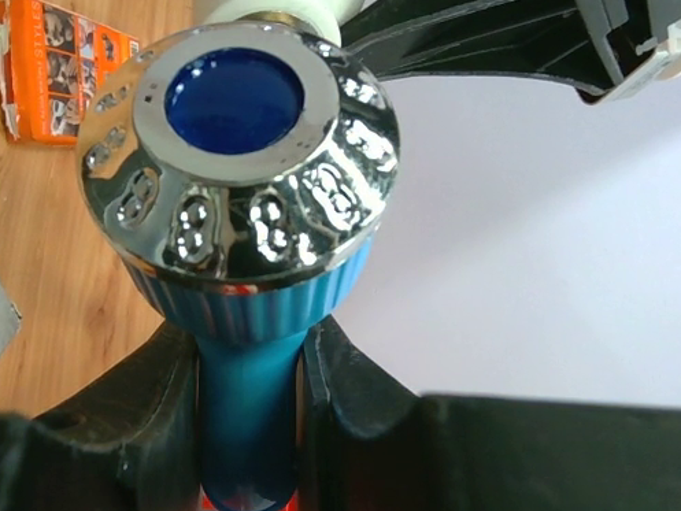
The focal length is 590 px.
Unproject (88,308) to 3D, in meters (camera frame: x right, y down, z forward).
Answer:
(-0.225, 0.048, 0.498)

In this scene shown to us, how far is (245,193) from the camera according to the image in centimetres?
6.9

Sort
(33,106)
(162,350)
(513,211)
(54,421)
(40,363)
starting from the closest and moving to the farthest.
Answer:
(54,421) → (162,350) → (33,106) → (40,363) → (513,211)

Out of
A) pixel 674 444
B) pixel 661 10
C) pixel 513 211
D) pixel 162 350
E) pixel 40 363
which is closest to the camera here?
pixel 674 444

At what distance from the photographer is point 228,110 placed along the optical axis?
0.077 metres

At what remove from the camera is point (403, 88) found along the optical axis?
738mm

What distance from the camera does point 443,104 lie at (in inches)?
28.70

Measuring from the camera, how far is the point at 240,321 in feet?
0.255

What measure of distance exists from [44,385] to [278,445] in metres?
0.398

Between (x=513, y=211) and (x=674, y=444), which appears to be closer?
(x=674, y=444)

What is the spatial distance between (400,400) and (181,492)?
0.040 m

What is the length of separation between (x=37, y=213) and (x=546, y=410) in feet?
1.503

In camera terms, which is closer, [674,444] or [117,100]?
[674,444]

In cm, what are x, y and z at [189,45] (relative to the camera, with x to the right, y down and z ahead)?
(-2.1, -3.0, 8.0)

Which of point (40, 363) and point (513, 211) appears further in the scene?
point (513, 211)

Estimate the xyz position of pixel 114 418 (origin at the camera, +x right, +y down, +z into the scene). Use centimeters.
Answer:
(-2.8, 2.1, 7.1)

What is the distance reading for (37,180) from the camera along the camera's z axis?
0.421 metres

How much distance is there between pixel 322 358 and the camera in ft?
0.331

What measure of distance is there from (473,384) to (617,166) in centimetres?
28.6

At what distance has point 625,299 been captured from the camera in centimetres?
66.5

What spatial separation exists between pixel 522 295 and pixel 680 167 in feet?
0.701

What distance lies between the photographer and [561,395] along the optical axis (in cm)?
65.2
